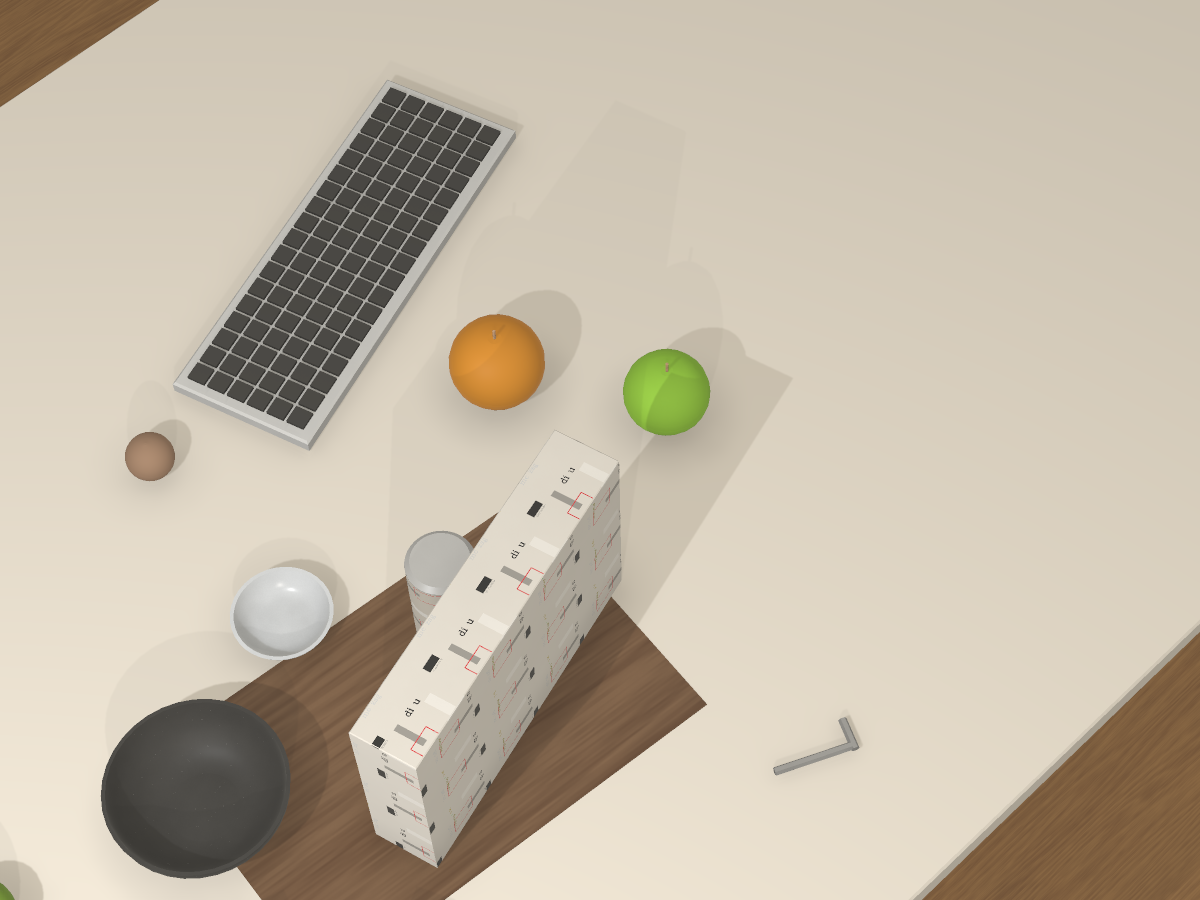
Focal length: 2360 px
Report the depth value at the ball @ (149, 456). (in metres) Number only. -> 1.88
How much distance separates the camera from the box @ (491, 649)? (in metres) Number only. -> 1.63
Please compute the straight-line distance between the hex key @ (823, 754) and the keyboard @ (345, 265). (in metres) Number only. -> 0.59
